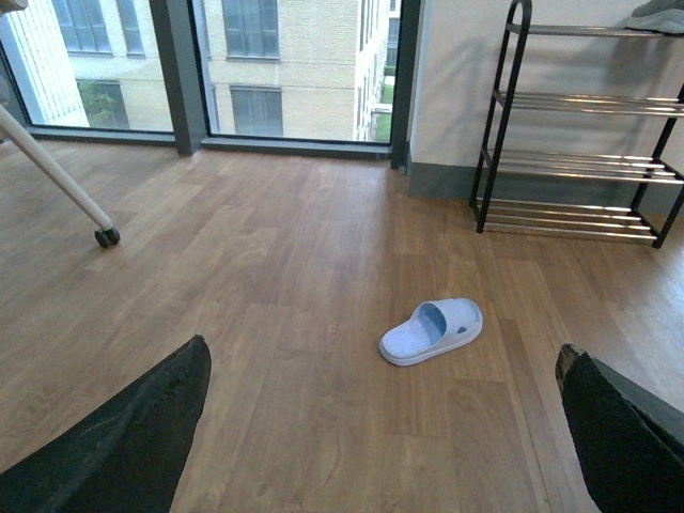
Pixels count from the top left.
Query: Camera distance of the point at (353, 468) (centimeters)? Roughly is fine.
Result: 61 centimeters.
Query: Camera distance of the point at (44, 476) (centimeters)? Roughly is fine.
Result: 6 centimeters.
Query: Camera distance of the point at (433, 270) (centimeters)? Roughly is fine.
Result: 104 centimeters.
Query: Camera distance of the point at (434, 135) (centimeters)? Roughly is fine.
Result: 134 centimeters.
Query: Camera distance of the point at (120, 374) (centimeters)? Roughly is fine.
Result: 74 centimeters.
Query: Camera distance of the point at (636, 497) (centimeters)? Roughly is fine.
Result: 7 centimeters.
